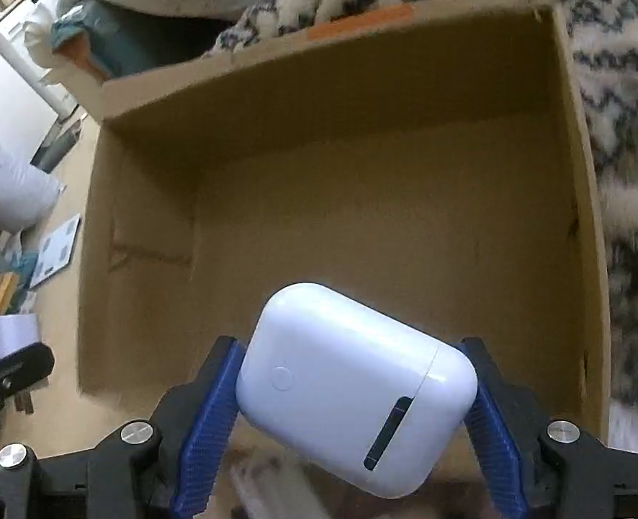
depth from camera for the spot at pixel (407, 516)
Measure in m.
Looks like 0.213 meters.
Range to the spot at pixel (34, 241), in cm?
Roughly 166.0 centimeters.
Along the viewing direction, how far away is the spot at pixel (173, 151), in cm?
About 31.1 centimeters from the camera.
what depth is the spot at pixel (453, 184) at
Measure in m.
Maybe 0.254 meters.
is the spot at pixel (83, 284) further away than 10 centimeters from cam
yes
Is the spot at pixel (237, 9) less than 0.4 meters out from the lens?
no
